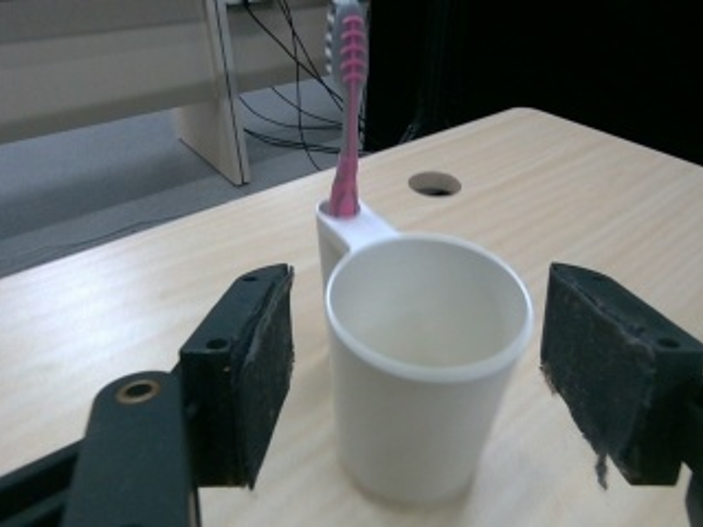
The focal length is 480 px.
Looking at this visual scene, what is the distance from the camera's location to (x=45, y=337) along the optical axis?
292 mm

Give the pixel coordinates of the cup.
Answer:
[425, 363]

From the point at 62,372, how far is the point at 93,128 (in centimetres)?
225.4

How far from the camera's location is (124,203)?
1.691m

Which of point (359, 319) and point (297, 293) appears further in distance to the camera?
point (297, 293)

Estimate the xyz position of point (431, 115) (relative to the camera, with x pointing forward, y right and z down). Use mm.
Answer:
(1426, 244, -447)

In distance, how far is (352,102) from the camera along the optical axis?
17.1 cm

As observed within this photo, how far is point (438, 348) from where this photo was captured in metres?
0.227

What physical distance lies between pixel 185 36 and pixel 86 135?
1.014 metres

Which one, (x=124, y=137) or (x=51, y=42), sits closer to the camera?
(x=51, y=42)

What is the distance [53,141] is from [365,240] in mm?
2326

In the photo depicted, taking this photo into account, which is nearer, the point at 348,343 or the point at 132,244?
the point at 348,343

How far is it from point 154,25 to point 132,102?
22.2 centimetres

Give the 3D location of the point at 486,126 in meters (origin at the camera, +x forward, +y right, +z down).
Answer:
(0.548, 0.158, -0.160)

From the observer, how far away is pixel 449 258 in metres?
0.199

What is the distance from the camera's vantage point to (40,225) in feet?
5.206

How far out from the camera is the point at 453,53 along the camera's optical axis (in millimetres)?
1319

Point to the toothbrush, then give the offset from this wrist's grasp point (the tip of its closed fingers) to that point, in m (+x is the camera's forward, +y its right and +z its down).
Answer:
(350, 121), offset (0.064, -0.017, -0.060)

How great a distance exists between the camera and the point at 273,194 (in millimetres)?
425
